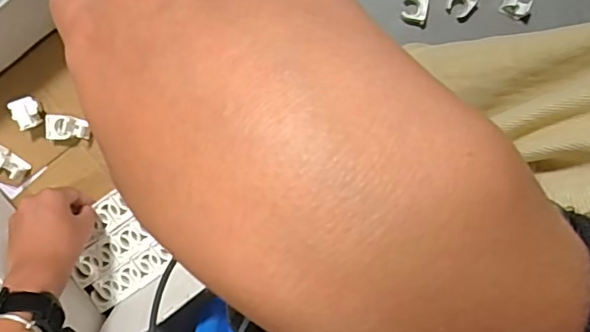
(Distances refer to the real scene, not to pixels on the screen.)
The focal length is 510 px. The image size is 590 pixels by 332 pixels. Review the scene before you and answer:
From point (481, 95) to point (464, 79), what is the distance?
1.7 cm

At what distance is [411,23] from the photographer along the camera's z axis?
1.919 ft

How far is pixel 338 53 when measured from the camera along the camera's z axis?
96 mm

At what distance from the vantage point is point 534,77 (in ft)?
0.92

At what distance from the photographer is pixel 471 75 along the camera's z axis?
31.9 cm

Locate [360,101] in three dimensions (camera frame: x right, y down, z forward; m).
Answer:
(0.012, -0.012, 0.094)

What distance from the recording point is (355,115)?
93 millimetres

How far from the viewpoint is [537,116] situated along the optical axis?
22.1 cm

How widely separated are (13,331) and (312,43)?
0.36 metres

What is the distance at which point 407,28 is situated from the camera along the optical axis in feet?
1.93

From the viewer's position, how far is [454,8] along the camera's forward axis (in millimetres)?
582

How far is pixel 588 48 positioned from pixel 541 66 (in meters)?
0.03

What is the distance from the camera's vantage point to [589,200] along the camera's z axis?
16.6 cm

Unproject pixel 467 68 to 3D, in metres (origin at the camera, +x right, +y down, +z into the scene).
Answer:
(0.107, -0.061, 0.324)

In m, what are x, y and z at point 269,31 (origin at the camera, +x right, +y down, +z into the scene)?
(-0.005, -0.025, 0.096)
